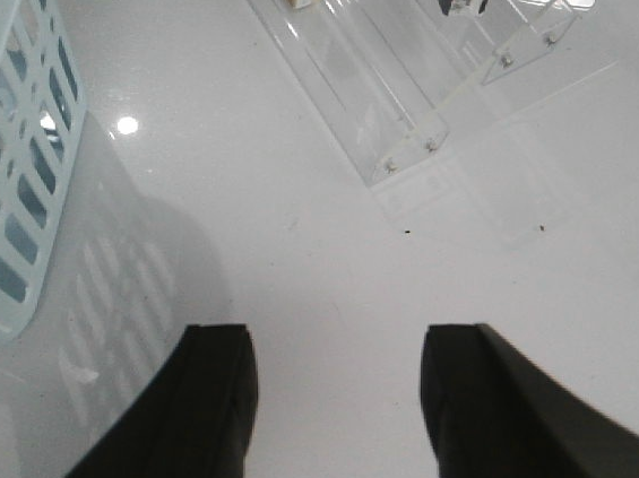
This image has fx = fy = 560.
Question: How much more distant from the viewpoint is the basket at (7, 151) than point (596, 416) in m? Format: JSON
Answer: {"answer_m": 0.146}

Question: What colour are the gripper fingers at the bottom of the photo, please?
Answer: Black

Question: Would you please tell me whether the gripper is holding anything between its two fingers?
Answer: No, nothing is held.

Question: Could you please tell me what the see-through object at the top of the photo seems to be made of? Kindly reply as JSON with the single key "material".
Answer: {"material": "clear plastic, probably acrylic"}

